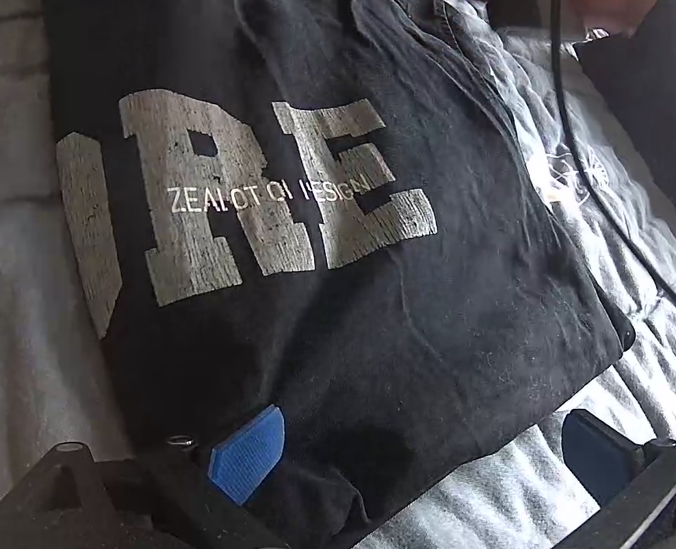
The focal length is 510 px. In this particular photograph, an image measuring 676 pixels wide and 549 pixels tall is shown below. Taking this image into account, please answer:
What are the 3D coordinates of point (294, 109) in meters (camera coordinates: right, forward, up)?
(-0.020, 0.215, 0.072)

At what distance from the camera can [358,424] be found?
0.163m

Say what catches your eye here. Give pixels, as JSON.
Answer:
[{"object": "thin cable", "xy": [564, 113]}, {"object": "black T-shirt", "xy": [339, 249]}]

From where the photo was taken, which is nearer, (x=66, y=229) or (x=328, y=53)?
(x=66, y=229)

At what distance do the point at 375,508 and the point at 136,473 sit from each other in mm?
90

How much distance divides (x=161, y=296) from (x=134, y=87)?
0.078 metres

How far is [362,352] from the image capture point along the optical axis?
174 millimetres

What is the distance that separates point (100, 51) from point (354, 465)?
174mm

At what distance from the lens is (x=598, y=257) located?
1.070ft

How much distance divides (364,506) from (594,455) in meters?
0.077

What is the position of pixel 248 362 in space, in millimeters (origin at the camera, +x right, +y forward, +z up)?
(-27, 148, -25)

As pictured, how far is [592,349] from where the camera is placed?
0.736ft

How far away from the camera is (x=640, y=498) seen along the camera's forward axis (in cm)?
7.0

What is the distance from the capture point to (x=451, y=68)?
0.269 meters

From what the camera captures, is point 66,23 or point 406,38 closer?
point 66,23

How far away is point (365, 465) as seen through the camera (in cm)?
15.9

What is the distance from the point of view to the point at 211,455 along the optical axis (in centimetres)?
10.0

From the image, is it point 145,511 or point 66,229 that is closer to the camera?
point 145,511
